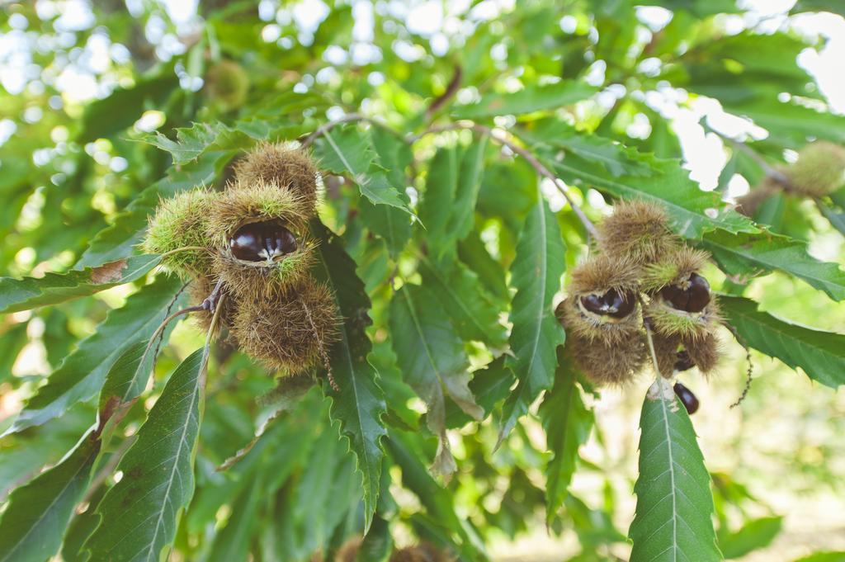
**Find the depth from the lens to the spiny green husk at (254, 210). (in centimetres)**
Roughly 35.5 cm.

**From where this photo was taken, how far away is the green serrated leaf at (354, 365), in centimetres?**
Roughly 39.7 cm.

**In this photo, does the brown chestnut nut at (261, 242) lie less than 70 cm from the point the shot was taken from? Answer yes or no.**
Yes.

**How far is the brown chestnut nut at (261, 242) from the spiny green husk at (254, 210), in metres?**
Roughly 0.016 m.

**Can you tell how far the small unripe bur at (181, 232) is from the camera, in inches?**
Roughly 14.3 in.

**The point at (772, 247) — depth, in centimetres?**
Roughly 40.7 cm.

